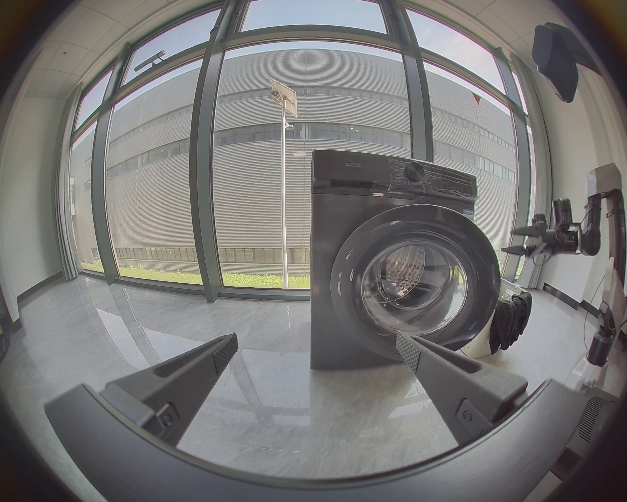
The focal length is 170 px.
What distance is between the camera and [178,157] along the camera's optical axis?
3.181ft

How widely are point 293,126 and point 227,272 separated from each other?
115.4cm

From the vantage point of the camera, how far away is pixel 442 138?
896 mm

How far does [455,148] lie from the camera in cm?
91.6

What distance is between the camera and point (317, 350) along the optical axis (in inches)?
23.71

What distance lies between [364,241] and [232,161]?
1.07m

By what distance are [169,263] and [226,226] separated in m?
0.70

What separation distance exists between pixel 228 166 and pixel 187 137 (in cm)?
43.4

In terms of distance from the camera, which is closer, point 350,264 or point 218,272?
point 350,264

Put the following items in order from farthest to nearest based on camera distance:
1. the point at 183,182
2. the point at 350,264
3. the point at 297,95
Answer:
the point at 183,182 > the point at 297,95 > the point at 350,264

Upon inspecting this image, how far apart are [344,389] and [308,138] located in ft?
4.47

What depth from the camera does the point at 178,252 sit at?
118.4 cm

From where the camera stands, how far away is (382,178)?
0.42m

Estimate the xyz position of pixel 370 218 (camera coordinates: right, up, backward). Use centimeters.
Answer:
(15.8, 9.1, -44.9)

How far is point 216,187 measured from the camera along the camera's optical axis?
1060 millimetres

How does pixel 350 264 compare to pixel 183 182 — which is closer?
pixel 350 264

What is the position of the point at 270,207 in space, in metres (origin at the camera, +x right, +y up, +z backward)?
(-0.287, 0.298, -1.105)

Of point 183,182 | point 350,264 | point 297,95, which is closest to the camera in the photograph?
point 350,264

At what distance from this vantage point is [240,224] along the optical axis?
1135mm

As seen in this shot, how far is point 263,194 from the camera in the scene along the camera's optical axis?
108.1 centimetres

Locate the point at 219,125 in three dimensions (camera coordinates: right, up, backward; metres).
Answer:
(-0.661, 0.891, -0.935)

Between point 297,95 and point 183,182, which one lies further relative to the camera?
point 183,182

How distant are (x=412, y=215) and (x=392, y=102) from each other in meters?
1.09
